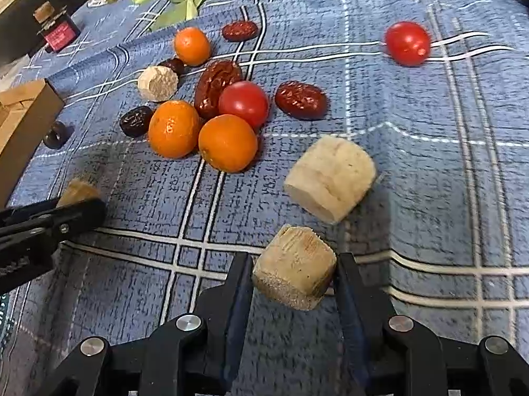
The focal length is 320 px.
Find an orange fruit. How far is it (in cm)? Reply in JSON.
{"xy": [229, 142], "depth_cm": 16.1}
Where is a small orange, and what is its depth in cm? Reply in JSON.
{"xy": [190, 42], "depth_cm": 23.3}
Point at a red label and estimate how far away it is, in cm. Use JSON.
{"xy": [61, 36], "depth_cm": 40.1}
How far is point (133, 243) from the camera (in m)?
0.171
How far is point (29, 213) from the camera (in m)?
0.152
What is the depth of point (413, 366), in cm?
5.9
